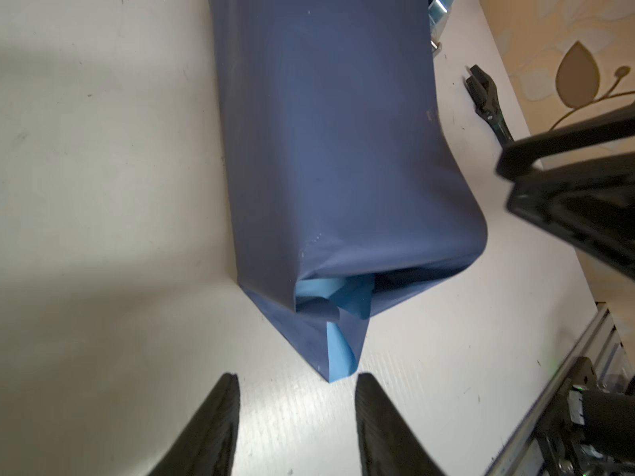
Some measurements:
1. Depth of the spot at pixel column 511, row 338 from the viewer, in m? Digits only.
0.336
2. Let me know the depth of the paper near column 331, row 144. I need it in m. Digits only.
0.132
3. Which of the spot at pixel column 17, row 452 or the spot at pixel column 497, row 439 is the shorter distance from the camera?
spot at pixel column 17, row 452
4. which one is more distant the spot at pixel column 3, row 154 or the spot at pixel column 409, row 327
spot at pixel column 409, row 327
